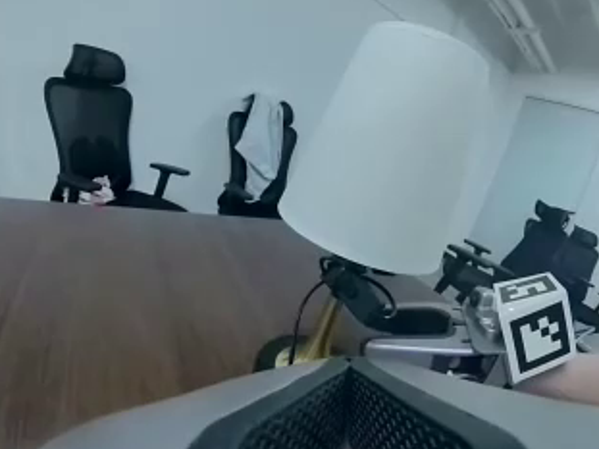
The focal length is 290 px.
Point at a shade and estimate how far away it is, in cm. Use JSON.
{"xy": [376, 182], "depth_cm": 19.1}
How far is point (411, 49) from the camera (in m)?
0.182
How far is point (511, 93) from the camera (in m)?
3.260
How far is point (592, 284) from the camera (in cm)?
243.6
